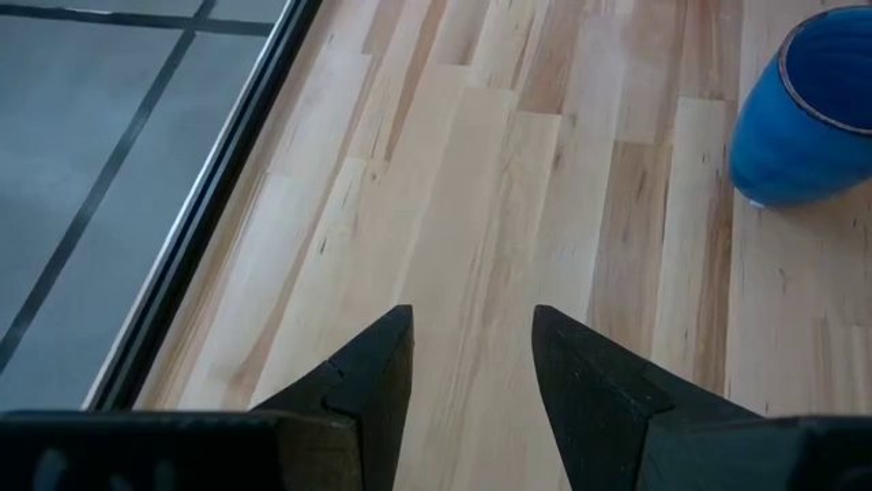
<question>How much farther forward along the tool axis is the blue mug located at (800, 157) than the fingertips, in centimetres?</question>
<answer>16 cm.</answer>
<question>Report the blue mug located at (800, 157)'s offset above or below the gripper's aim line in the gripper's frame. Give it in centimetres.</question>
<answer>Up by 2 cm.</answer>
<question>From the wrist camera, does the blue mug located at (800, 157) show up left or right of the gripper?</question>
<answer>Right.</answer>
